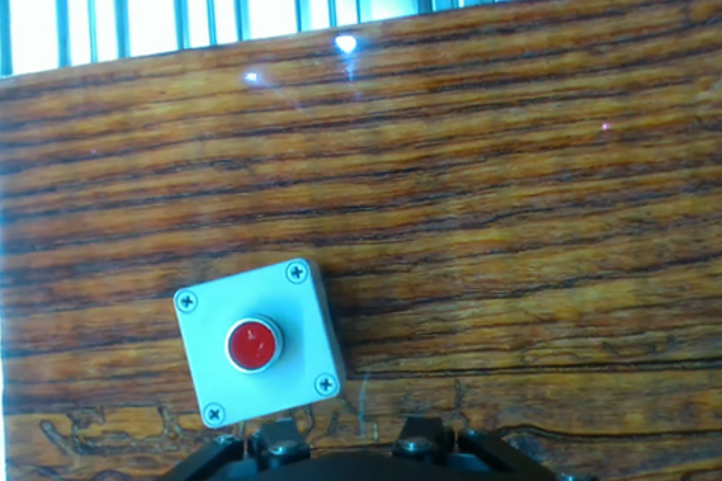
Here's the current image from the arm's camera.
Query: the red button, width
Report lengths in centimetres.
Result: 2.5 centimeters.
